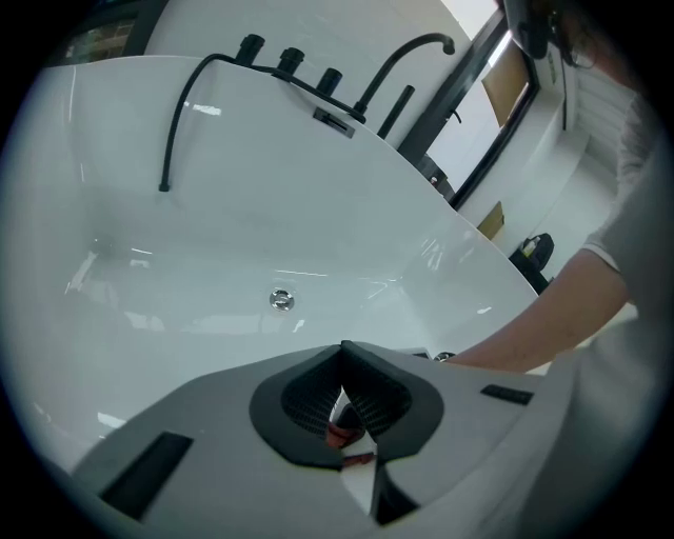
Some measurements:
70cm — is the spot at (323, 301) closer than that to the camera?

Yes

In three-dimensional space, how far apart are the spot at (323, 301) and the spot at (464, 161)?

roughly 156.5cm

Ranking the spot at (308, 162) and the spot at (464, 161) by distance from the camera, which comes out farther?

The spot at (464, 161) is the farther one.

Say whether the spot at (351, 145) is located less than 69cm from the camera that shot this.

Yes

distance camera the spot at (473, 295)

It's roughly 51.2cm from the lens.

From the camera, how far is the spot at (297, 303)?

Approximately 40.9cm.

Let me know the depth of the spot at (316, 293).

Its depth is about 46.2cm.

